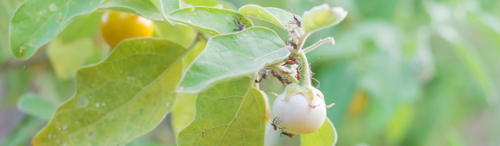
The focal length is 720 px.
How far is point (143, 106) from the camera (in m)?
0.436
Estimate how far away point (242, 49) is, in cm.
34.3
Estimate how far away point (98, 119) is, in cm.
43.0
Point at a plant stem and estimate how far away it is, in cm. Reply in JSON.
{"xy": [304, 70], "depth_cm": 37.4}
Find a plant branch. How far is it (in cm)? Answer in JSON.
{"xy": [319, 44], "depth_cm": 37.1}
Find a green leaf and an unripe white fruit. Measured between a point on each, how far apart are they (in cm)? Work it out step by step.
Green leaf: at (232, 58), depth ≈ 33.5 cm
Unripe white fruit: at (299, 113), depth ≈ 36.8 cm
Offset in the image plane ≈ 4.3 cm
Depth offset = 36.8 - 33.5 = 3.3 cm
Straight-line distance = √(offset in the image plane² + depth offset²) = √(4.3² + 3.3²) = 5.4 cm
